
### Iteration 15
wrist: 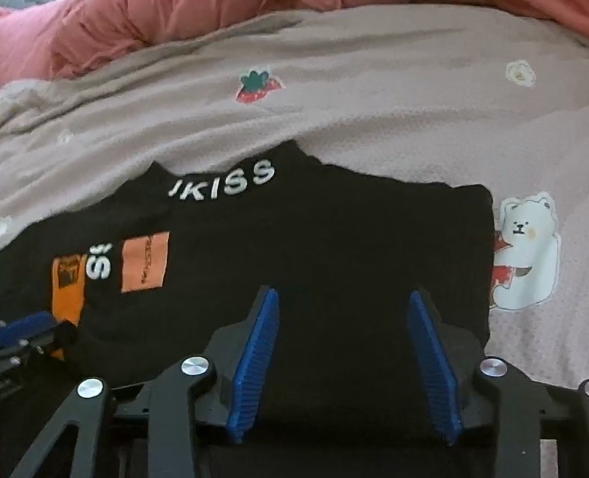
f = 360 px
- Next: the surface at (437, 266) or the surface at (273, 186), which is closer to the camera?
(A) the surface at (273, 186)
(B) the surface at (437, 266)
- (B) the surface at (437, 266)

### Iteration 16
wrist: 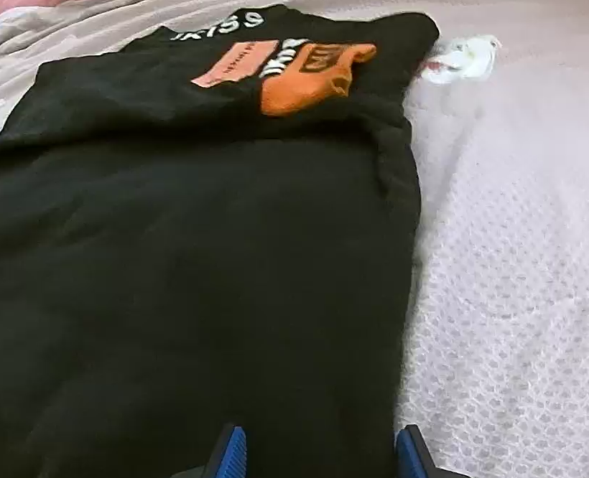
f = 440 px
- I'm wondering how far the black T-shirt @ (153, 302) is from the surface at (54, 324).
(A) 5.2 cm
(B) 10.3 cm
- (A) 5.2 cm

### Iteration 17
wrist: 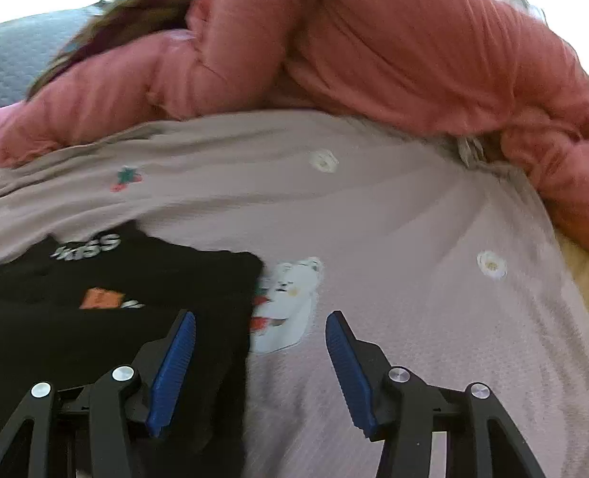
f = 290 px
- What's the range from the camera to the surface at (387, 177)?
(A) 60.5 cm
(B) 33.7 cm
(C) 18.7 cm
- (B) 33.7 cm
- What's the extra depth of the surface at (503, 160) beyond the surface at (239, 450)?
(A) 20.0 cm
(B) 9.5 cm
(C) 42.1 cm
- (A) 20.0 cm
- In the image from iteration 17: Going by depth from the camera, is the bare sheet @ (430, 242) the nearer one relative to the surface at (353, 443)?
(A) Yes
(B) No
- (B) No
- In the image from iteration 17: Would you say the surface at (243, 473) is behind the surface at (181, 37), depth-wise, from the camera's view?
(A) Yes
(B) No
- (B) No
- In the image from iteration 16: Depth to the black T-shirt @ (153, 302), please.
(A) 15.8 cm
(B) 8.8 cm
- (A) 15.8 cm
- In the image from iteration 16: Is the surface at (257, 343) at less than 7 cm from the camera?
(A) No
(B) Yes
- (A) No
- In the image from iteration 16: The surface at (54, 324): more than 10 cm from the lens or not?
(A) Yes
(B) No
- (A) Yes
